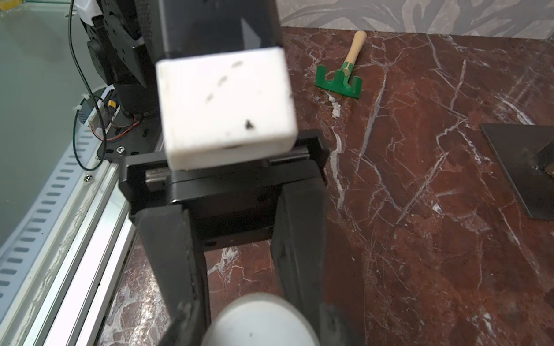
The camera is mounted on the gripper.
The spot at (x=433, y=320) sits 30.5 centimetres from the camera.
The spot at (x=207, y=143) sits 6.4 centimetres from the camera.
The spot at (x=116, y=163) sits 38.5 centimetres from the camera.
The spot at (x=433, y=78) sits 50.9 centimetres from the camera.
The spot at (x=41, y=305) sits 29.1 centimetres from the camera.
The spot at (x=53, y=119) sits 42.6 centimetres from the camera.
